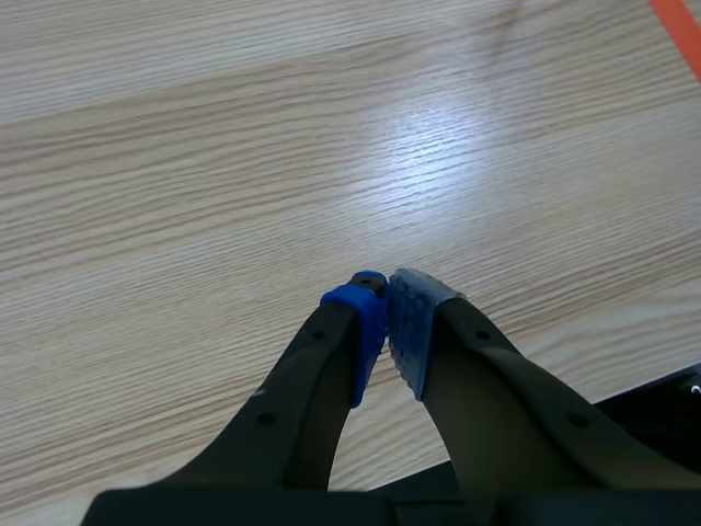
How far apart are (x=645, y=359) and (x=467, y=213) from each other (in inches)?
3.91

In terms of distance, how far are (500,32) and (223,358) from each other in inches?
8.41

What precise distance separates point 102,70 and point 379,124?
0.137 meters

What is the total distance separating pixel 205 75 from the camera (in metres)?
0.209

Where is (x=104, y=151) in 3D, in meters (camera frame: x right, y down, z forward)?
(-0.114, -0.055, 0.195)

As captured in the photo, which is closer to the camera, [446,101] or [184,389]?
[184,389]

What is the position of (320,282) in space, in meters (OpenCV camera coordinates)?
(-0.014, 0.005, 0.185)

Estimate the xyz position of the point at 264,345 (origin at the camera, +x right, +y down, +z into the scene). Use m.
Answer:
(-0.037, 0.030, 0.177)

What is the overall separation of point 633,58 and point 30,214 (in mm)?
304

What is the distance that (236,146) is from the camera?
0.655 ft

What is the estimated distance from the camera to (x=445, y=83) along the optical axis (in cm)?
21.5

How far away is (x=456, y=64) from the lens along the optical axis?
0.218m

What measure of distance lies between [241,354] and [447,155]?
5.12 inches

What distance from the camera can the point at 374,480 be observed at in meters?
0.166

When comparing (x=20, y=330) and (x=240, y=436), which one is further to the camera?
(x=20, y=330)

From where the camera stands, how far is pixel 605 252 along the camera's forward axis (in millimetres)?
196

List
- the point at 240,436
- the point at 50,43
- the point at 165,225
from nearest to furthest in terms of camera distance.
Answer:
the point at 240,436 < the point at 165,225 < the point at 50,43

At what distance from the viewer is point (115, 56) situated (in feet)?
0.686

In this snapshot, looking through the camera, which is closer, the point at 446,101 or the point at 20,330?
the point at 20,330

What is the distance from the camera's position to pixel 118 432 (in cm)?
16.5

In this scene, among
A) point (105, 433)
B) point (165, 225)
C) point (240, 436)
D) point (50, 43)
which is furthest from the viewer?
point (50, 43)

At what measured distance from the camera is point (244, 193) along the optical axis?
0.194m

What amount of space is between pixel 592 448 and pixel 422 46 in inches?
8.24
